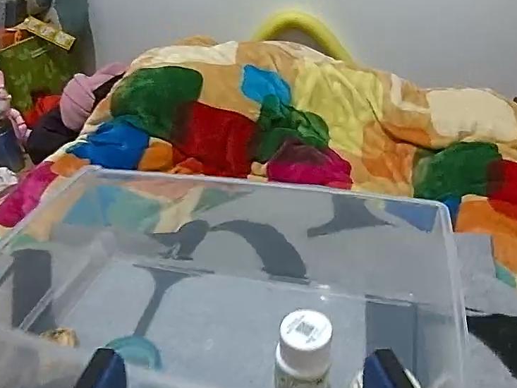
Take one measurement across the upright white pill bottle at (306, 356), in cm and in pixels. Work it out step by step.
Real size ~ 2.7 cm
Opposite edges: (275, 356), (331, 356)
Apparent size = 331 - 275 = 56 px
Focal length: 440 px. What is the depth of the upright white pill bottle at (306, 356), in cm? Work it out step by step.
Distance = focal length * real size / apparent size = 440 * 2.7 / 56 = 21.2 cm
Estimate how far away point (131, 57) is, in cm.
172.0
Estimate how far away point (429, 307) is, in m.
0.238
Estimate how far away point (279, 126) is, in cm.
72.1
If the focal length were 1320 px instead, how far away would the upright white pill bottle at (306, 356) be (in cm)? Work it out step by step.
Distance = focal length * real size / apparent size = 1320 * 2.7 / 56 = 63.6 cm
